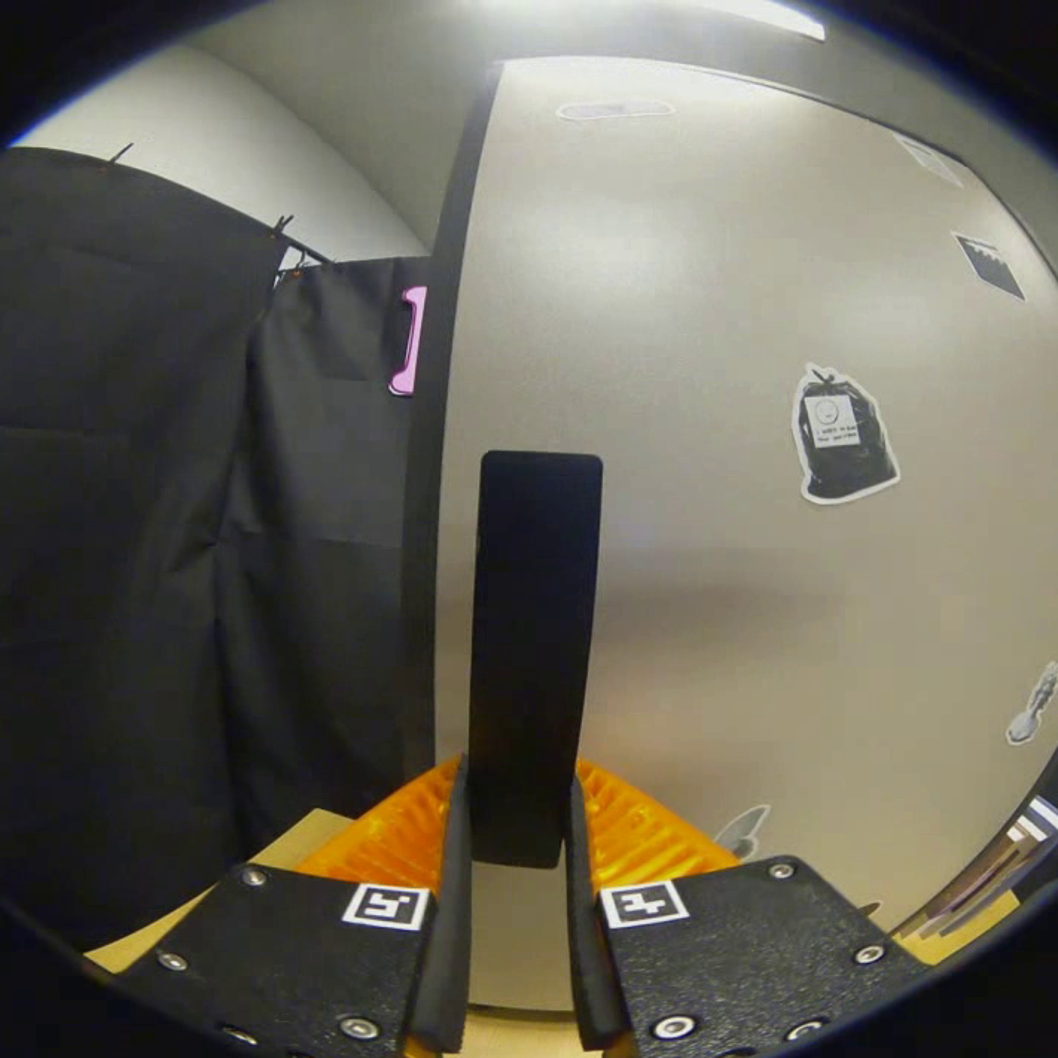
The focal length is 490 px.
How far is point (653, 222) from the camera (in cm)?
13.3
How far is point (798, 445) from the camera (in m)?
0.134
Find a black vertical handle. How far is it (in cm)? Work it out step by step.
Pixel: (542, 488)
Opposite edges: (472, 656), (586, 662)
Size in the image = sqrt((586 - 472)**2 + (662 - 656)**2) = 114 px
Physical size ~ 2.7 cm
Depth = focal length * physical size / size in the image = 490 * 2.7 / 114 = 11.6 cm
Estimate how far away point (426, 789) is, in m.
0.115
